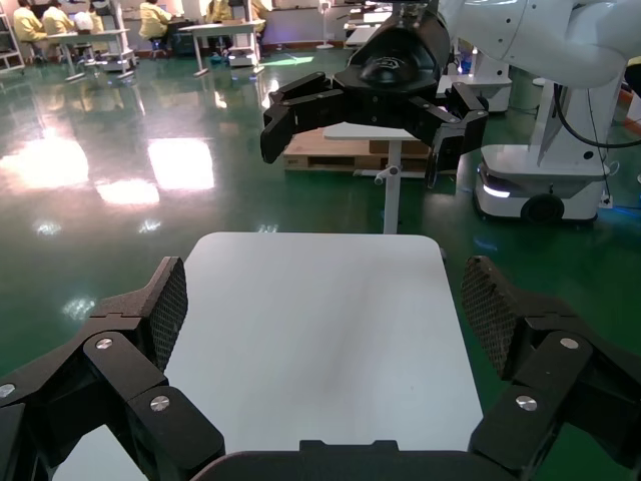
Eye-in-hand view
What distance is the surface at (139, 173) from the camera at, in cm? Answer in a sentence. The range from the camera to the surface at (139, 173) is 281.7 centimeters.
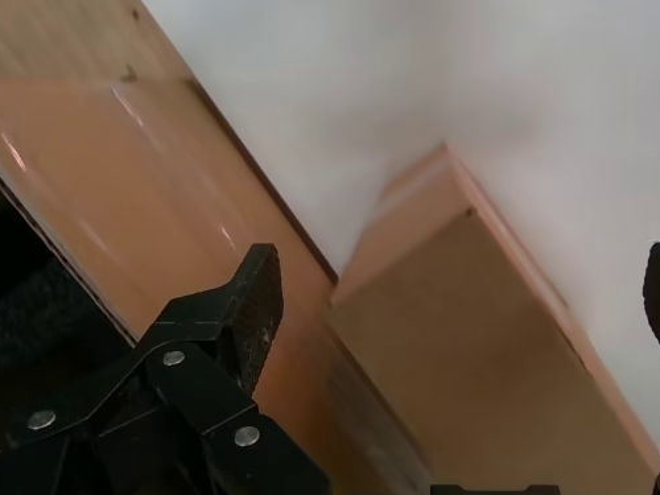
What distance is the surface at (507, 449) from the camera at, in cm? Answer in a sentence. The range from the camera to the surface at (507, 449) is 15.6 centimeters.
